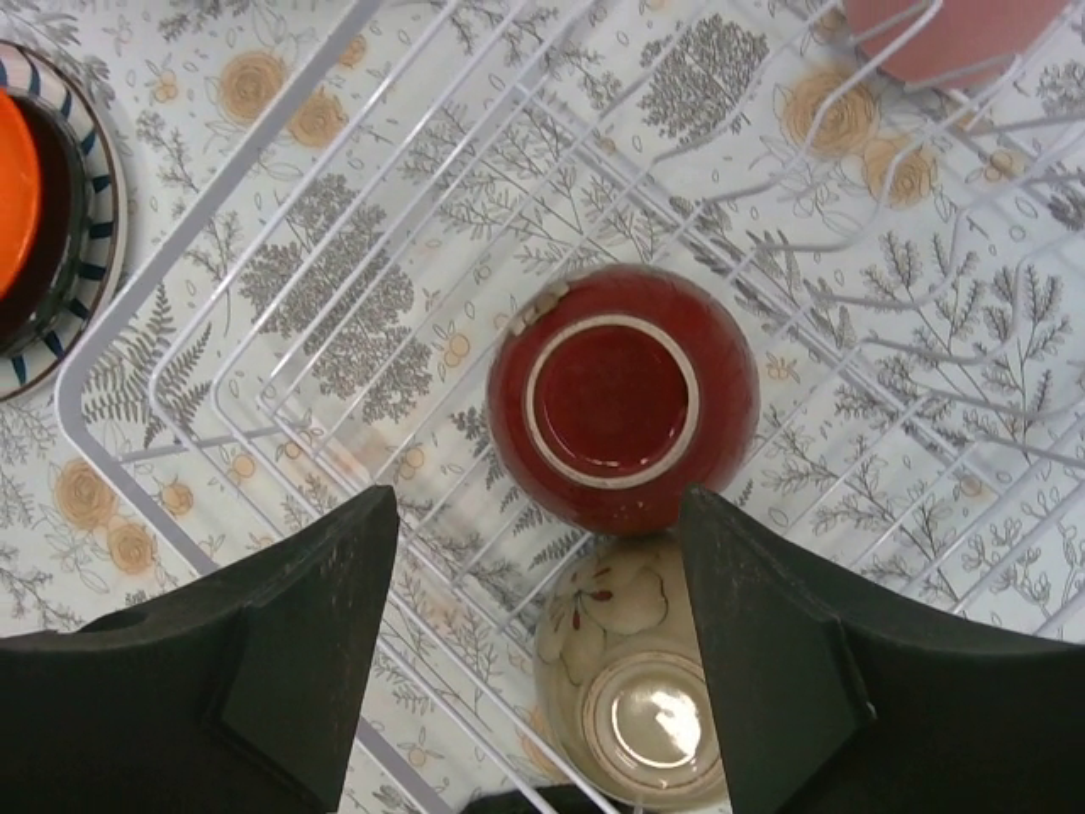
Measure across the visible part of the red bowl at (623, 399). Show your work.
Physical size ≈ 9.8 cm
Edge pixels: (514, 475), (731, 318)
Size in pixels = √((731 - 514)² + (475 - 318)²) = 268 px
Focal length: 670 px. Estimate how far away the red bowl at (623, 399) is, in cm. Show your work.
Distance from the camera = focal length × physical size / size in pixels = 670 × 9.8 / 268 = 24.5 cm
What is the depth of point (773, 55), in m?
0.299
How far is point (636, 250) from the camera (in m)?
0.312
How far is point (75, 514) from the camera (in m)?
0.365
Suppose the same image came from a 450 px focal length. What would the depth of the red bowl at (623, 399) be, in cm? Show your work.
Distance from the camera = focal length × physical size / size in pixels = 450 × 9.8 / 268 = 16.5 cm
